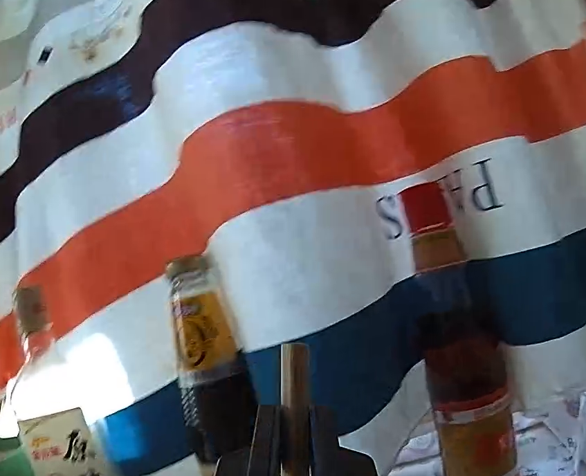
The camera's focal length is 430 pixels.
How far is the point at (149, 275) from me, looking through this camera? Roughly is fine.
Depth: 32 cm.

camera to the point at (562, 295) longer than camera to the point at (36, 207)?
nope

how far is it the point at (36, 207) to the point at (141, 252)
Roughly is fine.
Approximately 11 cm.

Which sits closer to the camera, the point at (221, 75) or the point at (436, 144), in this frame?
The point at (221, 75) is in front.

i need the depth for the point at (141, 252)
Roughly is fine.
About 32 cm.

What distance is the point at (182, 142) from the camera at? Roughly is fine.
The camera is 27 cm from the point at (182, 142).

